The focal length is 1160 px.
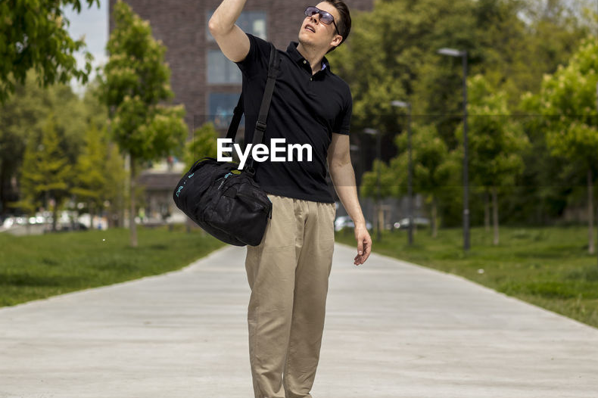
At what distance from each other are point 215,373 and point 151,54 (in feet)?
104

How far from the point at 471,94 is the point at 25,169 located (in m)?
39.3

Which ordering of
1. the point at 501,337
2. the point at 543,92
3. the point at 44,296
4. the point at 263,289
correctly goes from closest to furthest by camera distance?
the point at 263,289 < the point at 501,337 < the point at 44,296 < the point at 543,92

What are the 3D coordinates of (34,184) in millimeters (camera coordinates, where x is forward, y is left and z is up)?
(79324, 17973, 1020)

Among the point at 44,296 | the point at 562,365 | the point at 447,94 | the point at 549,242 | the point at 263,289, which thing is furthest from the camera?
the point at 447,94

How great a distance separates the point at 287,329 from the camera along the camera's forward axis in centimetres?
549

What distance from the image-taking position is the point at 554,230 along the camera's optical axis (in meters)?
56.6

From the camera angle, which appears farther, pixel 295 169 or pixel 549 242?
pixel 549 242

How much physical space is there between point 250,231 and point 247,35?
3.15 feet

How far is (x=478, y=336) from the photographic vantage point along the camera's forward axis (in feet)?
36.9

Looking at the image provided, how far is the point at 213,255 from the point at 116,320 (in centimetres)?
2529

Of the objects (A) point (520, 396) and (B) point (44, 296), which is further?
(B) point (44, 296)

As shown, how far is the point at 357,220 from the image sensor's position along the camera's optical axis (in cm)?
571

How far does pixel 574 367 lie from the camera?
8.82 m

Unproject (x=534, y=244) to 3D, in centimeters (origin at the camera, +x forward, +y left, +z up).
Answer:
(4230, -866, -168)

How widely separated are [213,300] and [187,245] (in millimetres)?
30448

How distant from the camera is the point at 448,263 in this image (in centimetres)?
3131

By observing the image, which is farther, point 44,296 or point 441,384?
point 44,296

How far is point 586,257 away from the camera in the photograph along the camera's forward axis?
32.0 meters

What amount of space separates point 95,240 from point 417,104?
117 feet

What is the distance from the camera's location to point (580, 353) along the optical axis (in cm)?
975

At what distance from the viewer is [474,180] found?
1781 inches

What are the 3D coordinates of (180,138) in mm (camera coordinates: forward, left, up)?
(40427, 4126, 2101)
